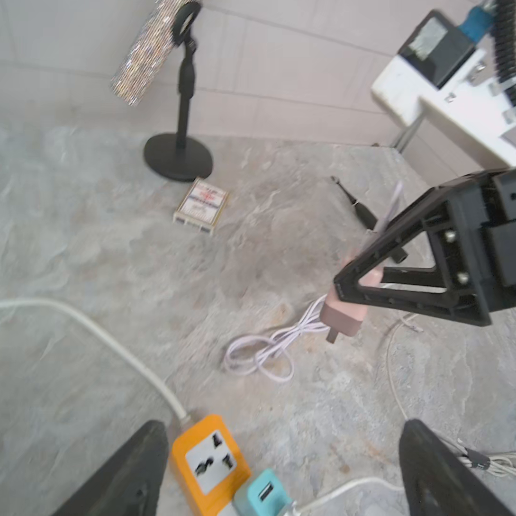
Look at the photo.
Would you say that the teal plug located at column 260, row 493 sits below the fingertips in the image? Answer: yes
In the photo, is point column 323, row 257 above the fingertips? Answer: yes
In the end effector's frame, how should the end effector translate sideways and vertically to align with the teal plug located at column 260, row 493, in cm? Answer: left by 1.8 centimeters and down by 17.3 centimeters
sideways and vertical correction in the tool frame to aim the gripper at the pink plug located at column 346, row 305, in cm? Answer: right by 3.9 centimeters and down by 3.3 centimeters
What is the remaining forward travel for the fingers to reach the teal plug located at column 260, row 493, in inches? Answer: approx. 2.9 inches
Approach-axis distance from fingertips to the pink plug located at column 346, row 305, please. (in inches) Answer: approx. 4.0 inches
